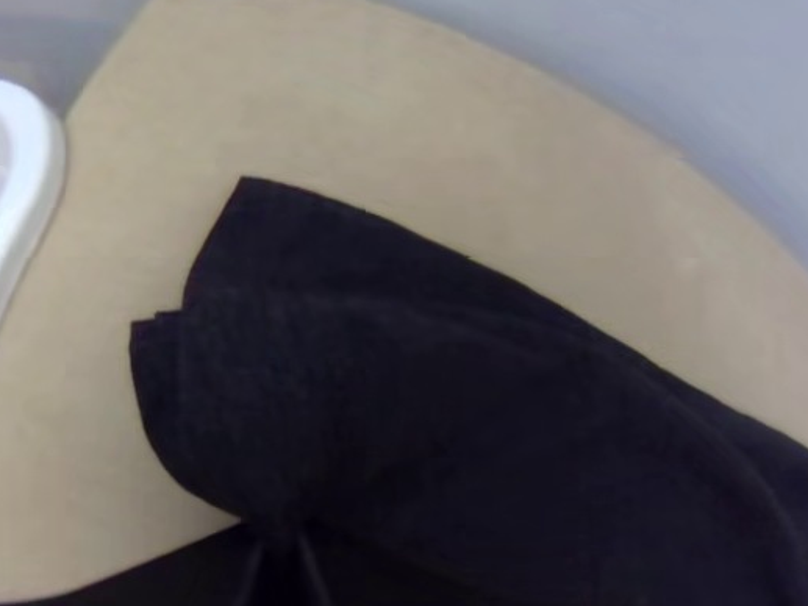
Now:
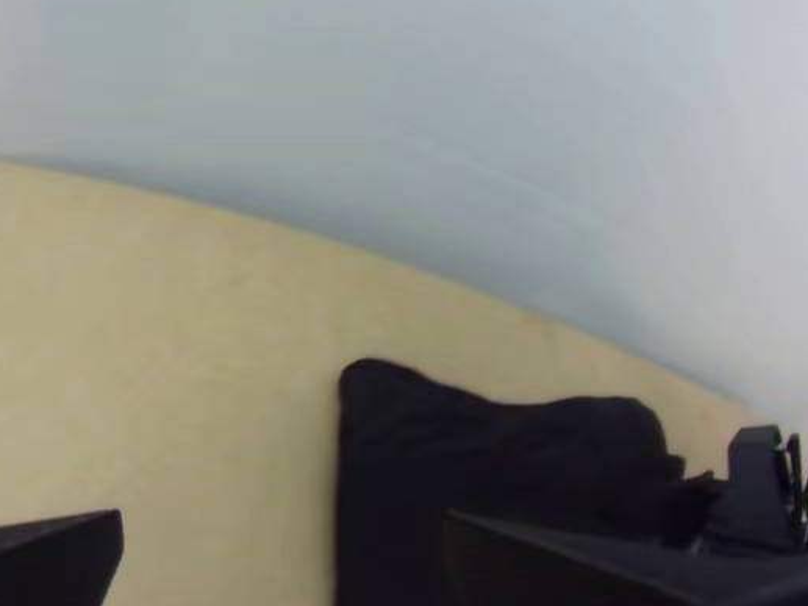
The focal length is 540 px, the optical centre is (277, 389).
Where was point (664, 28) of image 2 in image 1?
out of view
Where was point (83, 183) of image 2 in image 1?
[497, 53]
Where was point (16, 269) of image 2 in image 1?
[427, 185]
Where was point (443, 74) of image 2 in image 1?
out of view
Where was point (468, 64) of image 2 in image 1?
out of view
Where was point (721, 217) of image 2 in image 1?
out of view
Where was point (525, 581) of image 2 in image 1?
on the gripper
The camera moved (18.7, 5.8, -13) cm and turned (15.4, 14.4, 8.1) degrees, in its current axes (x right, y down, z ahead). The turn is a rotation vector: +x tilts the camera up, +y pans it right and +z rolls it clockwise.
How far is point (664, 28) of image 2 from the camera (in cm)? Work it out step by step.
In image 1: out of view, so can't triangulate
Depth by eye ≈ 23.4 cm
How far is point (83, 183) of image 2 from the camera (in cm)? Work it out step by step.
In image 1: (497, 53)
Lens distortion: too large to triangulate
Depth by eye ≈ 40.0 cm
